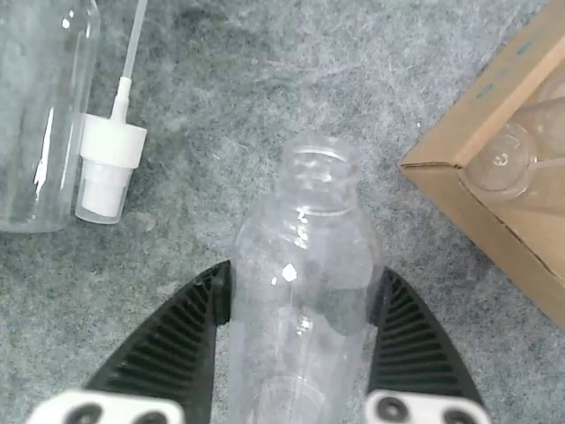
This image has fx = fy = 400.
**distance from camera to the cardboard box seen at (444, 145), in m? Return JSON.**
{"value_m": 0.146}

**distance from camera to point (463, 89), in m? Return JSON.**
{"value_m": 0.178}

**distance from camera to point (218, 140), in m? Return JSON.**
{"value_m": 0.171}

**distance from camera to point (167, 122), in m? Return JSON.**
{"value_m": 0.169}

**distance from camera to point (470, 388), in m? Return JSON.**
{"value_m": 0.080}

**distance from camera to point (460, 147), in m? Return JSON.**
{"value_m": 0.130}

